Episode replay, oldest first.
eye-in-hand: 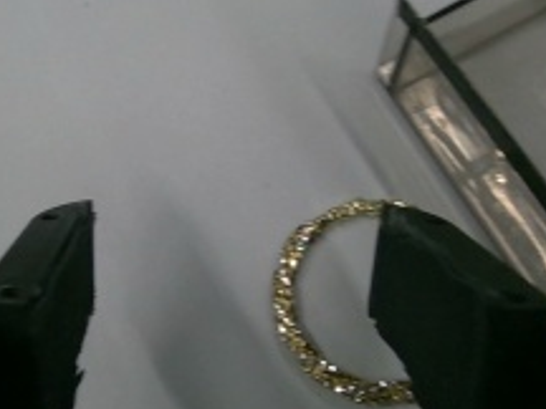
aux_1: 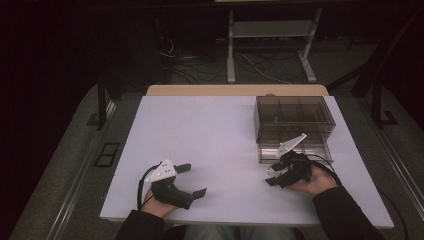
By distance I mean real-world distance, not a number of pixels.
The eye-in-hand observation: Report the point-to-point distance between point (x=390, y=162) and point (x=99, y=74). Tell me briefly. That's roughly 7.5 centimetres.
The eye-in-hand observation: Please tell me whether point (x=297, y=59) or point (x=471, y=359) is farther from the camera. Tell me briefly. It would be point (x=297, y=59).
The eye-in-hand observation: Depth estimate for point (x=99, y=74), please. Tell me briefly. I'd say 13.6 centimetres.
